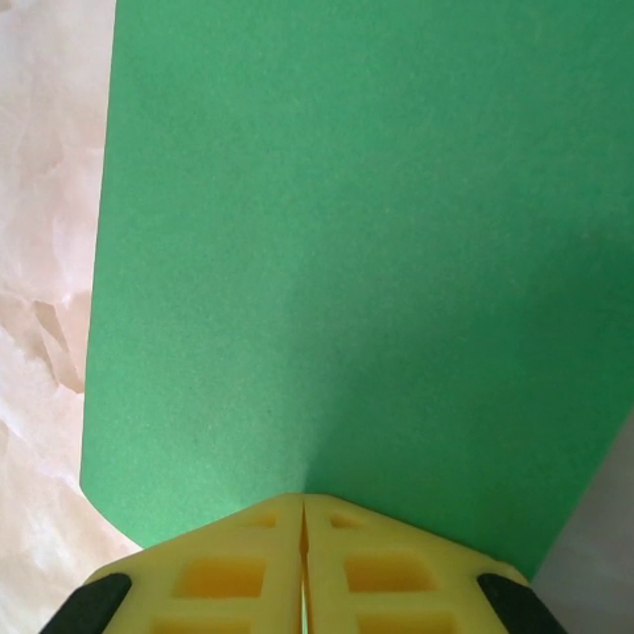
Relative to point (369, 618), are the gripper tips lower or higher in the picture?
The gripper tips are higher in the picture.
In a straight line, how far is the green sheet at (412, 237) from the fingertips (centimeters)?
Something like 5.3 cm.
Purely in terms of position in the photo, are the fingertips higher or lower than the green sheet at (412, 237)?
The fingertips are lower in the photo.
